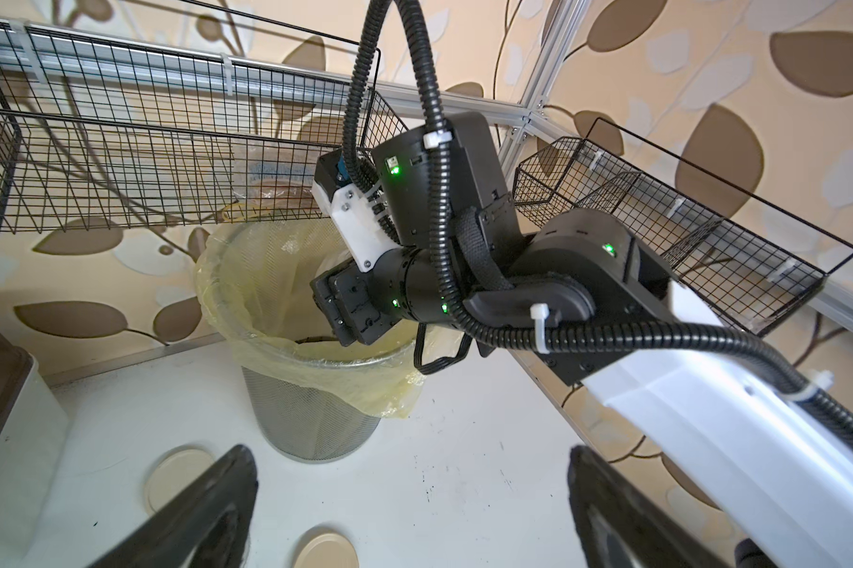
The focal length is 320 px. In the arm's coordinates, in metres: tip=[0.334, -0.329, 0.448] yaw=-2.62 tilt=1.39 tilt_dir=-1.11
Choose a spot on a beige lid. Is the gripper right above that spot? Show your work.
Beige lid: pixel (330, 551)
Spot straight below the gripper: below the image
Gap right in the image ≈ 0.014 m
Gap up in the image ≈ 0.079 m
Image right, in the arm's axes = (cos(yaw), sin(yaw)) = (cos(-2.62), sin(-2.62)) = (-0.867, -0.498)
Image up, in the arm's axes = (-sin(yaw), cos(yaw)) = (0.498, -0.867)
Move = gap right · image right + gap up · image up = 0.014 · (-0.867, -0.498) + 0.079 · (0.498, -0.867) = (0.027, -0.075) m
New position = tip + move = (0.334, -0.329) + (0.027, -0.075) = (0.361, -0.404) m
Length of the move = √(0.027² + (-0.075)²) = 0.080 m
Lined up (within 0.02 m)? 0.080 ≥ 0.02, so no
